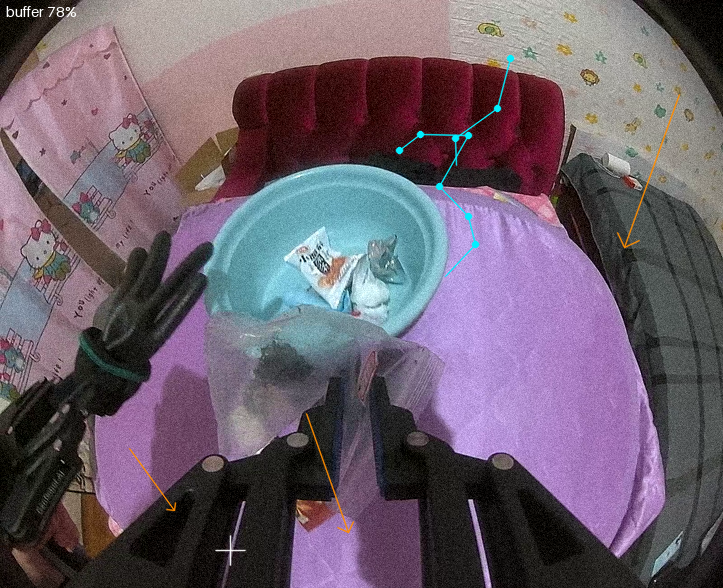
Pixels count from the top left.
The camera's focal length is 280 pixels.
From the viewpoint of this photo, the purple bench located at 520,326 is 29.0 cm away.
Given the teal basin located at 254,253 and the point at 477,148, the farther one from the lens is the point at 477,148.
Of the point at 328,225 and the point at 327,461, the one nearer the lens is the point at 327,461.
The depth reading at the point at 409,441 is 7.6 cm.
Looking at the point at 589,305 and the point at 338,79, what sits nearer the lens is the point at 589,305.
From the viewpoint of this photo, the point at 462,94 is 65.0 cm away.
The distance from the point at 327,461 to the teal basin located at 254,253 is 32.9 cm.
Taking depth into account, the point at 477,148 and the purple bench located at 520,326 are 78.8 cm apart.
